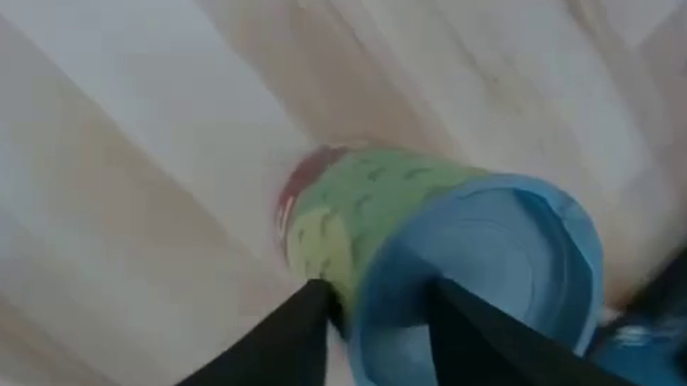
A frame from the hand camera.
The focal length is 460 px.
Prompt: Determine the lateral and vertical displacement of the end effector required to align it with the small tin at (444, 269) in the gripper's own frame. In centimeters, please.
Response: 1.4 cm right, 1.0 cm up.

